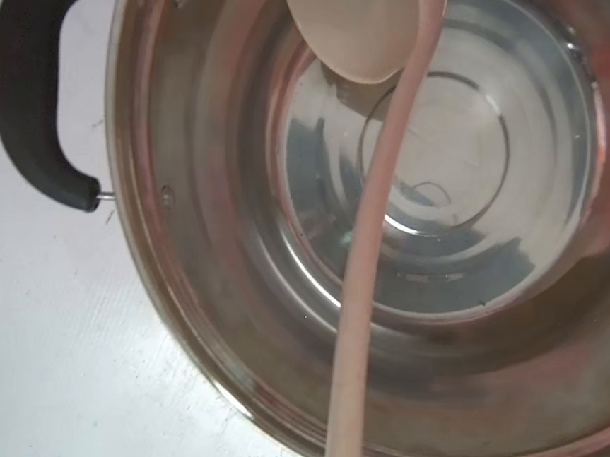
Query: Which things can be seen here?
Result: A metal pot with a black handle, a pale pinkish spoon or ladle, and a white surface.
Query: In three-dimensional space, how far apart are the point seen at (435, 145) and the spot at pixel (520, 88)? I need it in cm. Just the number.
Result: 5.5
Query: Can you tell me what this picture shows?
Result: A shiny metal pot with a black side handle sits on a white surface, with a pale pinkish spoon or ladle reaching across it.
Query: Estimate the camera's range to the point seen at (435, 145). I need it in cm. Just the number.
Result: 27.9
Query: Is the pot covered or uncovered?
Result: It is uncovered, with its inside in plain view.
